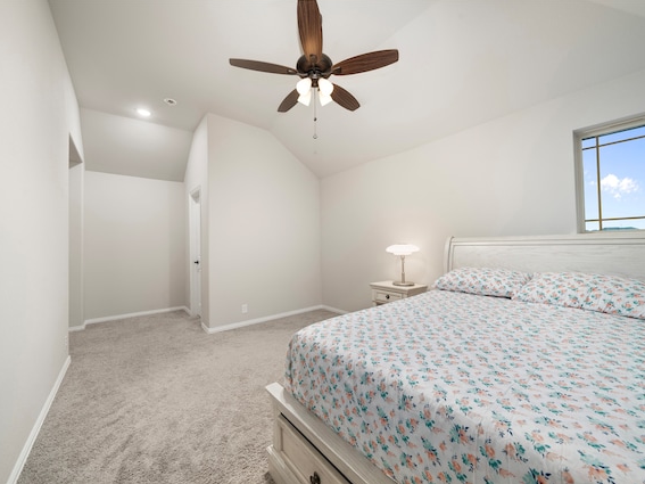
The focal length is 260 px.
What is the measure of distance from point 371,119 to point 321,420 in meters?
3.05

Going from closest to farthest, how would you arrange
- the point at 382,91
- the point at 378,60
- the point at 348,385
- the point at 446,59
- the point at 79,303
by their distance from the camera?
1. the point at 348,385
2. the point at 378,60
3. the point at 446,59
4. the point at 382,91
5. the point at 79,303

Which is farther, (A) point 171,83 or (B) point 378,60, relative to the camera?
(A) point 171,83

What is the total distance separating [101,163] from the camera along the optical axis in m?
3.99

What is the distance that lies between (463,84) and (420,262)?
191 cm

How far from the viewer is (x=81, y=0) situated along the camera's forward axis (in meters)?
1.99

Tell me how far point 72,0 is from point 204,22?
3.09ft

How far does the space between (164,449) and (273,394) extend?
78 cm

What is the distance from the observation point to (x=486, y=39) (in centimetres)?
204

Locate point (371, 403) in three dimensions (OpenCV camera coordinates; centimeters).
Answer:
(18, 59, 95)

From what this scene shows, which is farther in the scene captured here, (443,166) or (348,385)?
(443,166)

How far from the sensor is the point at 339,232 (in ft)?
14.2

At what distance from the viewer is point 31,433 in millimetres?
1550

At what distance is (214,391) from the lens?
2.09 meters

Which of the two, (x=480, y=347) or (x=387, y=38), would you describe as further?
(x=387, y=38)

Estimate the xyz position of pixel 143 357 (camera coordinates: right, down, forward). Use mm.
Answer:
(-1874, 1204, 2727)

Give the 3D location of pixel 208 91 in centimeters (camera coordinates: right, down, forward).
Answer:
(-132, -175, 302)

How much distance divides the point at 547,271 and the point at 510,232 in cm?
49

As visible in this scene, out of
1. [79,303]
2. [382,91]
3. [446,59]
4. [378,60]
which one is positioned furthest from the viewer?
[79,303]

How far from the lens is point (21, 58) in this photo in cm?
151

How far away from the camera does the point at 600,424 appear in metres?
0.67

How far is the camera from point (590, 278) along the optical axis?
1.78 meters

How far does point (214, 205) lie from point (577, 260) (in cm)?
377
